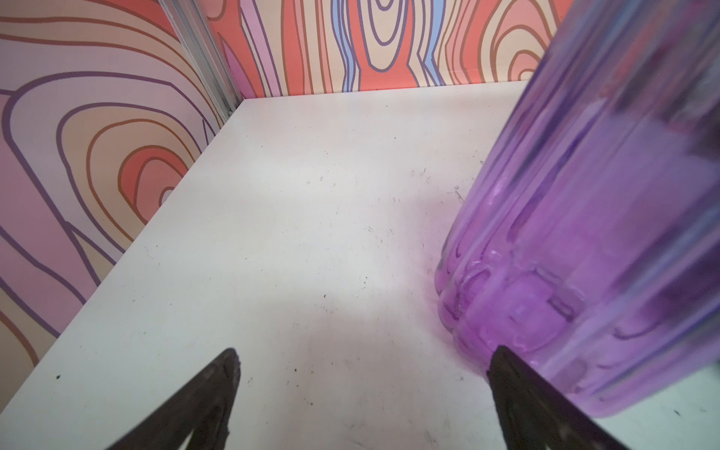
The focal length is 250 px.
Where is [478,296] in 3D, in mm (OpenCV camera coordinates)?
(50, 30, 108)

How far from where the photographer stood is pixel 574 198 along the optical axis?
0.210 ft

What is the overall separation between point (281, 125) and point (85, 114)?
0.634 feet

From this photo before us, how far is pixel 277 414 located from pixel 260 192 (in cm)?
18.9

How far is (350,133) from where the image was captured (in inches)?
12.42

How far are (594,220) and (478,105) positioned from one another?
0.303 m

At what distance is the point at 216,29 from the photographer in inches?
14.86

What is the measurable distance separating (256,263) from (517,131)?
0.199 meters

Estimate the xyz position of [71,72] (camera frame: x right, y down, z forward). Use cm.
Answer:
(-28.1, -13.4, 24.2)

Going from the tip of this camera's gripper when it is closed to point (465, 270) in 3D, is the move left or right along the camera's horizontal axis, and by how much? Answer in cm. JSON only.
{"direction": "right", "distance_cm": 4.7}

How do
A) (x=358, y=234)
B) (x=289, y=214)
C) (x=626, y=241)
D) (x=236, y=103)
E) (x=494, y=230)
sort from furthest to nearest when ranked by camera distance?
(x=236, y=103) > (x=289, y=214) > (x=358, y=234) > (x=494, y=230) > (x=626, y=241)

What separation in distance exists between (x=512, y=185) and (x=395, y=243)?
0.427 feet

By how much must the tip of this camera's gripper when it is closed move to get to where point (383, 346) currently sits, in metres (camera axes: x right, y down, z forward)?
(0.014, 0.024, 0.066)

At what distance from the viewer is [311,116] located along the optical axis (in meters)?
0.355

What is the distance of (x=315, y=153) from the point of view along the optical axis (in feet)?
0.977

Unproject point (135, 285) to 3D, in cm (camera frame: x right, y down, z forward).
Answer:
(-19.1, 5.1, 21.1)

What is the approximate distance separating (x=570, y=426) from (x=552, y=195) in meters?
0.053

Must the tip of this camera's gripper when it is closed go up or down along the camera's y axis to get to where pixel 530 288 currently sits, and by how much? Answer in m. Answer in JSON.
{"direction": "up", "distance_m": 0.029}

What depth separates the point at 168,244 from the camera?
9.27 inches

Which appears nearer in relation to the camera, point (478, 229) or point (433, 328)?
point (478, 229)

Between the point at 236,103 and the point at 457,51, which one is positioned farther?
the point at 236,103

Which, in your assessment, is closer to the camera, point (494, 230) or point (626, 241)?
point (626, 241)

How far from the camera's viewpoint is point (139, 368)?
17.0cm

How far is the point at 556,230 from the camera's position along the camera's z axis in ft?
0.230

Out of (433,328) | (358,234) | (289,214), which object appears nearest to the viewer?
(433,328)

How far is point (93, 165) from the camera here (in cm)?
26.0

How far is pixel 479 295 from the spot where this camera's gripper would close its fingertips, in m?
0.056
